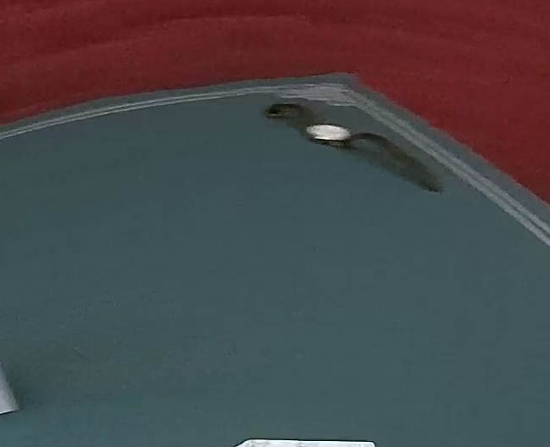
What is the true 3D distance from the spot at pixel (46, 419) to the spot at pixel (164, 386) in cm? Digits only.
5.3

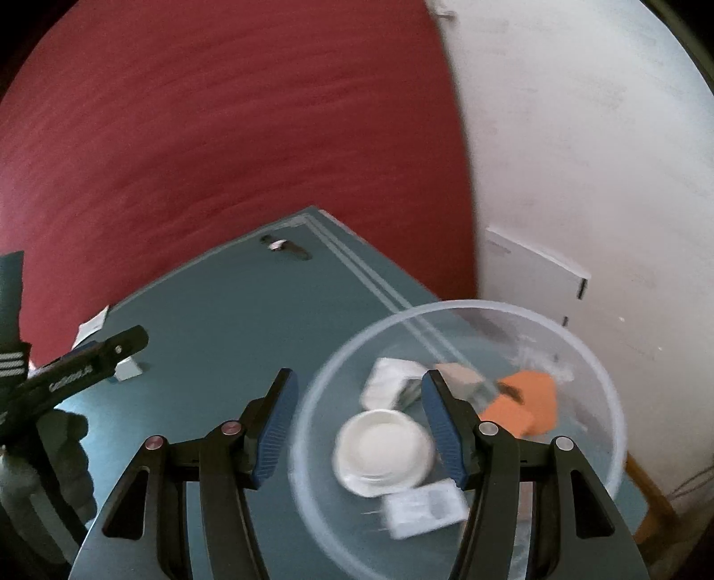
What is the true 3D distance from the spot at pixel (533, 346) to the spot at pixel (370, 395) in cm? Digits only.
14.4

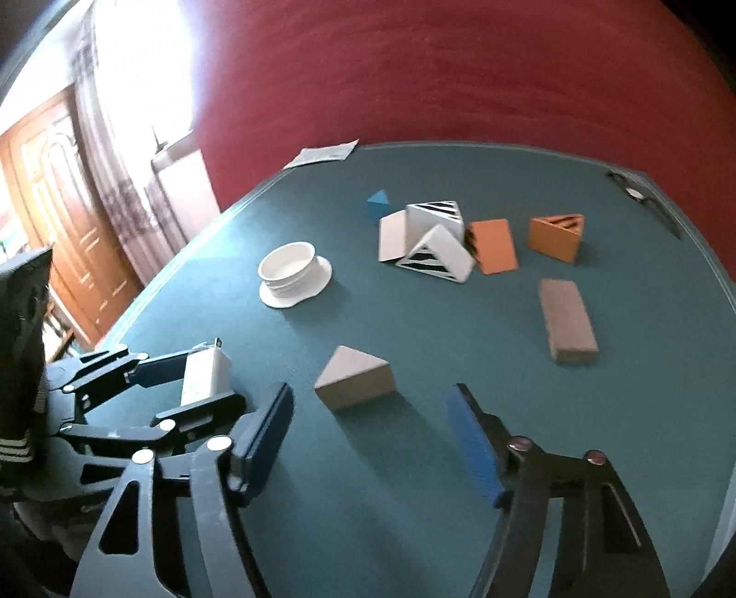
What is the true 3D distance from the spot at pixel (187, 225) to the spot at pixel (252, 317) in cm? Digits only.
178.2

